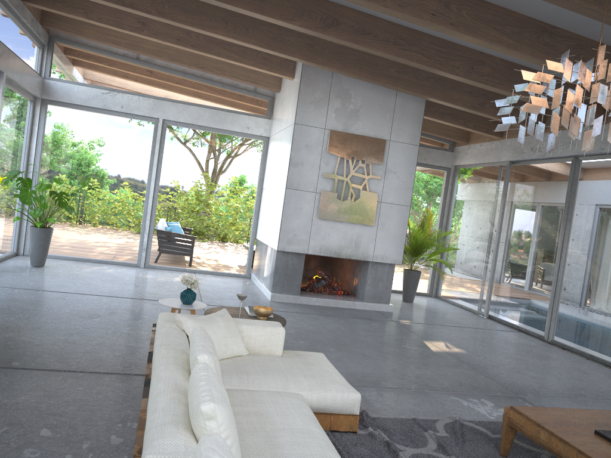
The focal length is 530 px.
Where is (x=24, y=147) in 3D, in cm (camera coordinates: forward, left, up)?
(874, 464, 134)

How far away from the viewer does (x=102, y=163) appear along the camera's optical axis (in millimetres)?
9263

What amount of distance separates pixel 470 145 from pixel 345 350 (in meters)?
6.08

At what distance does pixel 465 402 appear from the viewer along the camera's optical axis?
450 centimetres

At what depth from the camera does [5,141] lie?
776 cm

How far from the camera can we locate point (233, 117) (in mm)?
9693

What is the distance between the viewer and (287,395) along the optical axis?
126 inches

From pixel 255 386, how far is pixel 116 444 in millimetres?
870

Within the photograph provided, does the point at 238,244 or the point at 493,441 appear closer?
the point at 493,441

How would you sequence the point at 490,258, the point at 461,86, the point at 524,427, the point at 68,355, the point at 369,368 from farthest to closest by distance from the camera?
1. the point at 490,258
2. the point at 461,86
3. the point at 369,368
4. the point at 68,355
5. the point at 524,427

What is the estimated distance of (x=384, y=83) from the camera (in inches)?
296

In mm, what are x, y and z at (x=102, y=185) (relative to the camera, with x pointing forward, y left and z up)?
(9287, 3566, 759)

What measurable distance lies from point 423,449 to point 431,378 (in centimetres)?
170

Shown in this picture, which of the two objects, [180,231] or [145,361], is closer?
[145,361]

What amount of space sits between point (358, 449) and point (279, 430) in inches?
33.4

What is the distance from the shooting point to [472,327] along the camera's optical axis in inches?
320

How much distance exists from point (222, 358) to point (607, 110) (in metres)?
2.78

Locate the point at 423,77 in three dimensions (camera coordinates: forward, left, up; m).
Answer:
(7.65, -1.71, 2.20)

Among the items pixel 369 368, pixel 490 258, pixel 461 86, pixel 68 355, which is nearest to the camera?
pixel 68 355

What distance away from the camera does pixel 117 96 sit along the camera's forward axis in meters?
9.19

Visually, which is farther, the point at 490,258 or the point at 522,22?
the point at 490,258

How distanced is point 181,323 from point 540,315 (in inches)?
246

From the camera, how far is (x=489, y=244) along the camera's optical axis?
9.36m
